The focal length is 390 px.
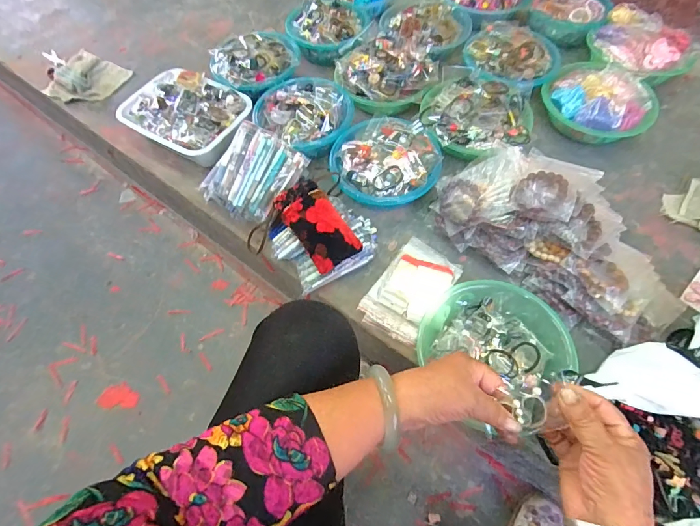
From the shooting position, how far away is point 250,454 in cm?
30.4

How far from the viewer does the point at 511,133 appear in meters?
0.82

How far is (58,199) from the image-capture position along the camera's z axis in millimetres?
1132

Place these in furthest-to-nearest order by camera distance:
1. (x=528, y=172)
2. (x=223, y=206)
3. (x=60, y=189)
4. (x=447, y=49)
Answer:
(x=60, y=189)
(x=447, y=49)
(x=223, y=206)
(x=528, y=172)

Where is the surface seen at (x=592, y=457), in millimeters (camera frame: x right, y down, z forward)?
(196, 157, 312)

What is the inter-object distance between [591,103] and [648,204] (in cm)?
24.6

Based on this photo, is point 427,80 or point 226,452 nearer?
point 226,452

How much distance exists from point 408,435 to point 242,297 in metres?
0.50

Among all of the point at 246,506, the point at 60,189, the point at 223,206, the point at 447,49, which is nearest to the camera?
the point at 246,506

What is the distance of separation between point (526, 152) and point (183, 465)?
2.675 ft

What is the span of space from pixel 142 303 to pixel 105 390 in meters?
0.21

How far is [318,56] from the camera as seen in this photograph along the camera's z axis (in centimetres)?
105.5

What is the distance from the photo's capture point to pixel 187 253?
1.02 metres

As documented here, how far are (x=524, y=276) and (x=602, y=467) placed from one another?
447 millimetres

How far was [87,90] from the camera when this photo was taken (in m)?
1.02

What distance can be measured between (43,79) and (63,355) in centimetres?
79.0

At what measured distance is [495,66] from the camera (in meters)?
0.91

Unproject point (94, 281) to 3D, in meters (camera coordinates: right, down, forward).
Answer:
(-0.658, 0.048, 0.995)

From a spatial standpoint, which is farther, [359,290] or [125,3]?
[125,3]

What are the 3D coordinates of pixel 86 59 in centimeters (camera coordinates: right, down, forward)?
(-72.1, -55.6, 105.5)

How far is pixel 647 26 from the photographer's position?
3.133 feet

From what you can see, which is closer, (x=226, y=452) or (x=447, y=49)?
(x=226, y=452)

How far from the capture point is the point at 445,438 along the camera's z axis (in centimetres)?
78.2
